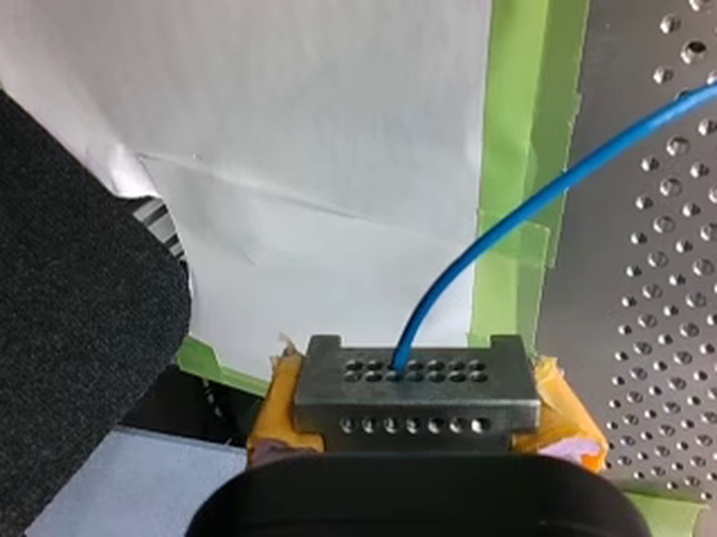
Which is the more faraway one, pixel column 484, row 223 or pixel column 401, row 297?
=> pixel column 401, row 297
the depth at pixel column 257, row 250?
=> 0.491m
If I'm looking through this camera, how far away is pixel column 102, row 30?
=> 0.432m
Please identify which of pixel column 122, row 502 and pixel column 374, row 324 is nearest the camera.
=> pixel column 374, row 324
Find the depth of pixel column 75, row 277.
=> 0.498m
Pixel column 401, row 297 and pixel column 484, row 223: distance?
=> 0.092m
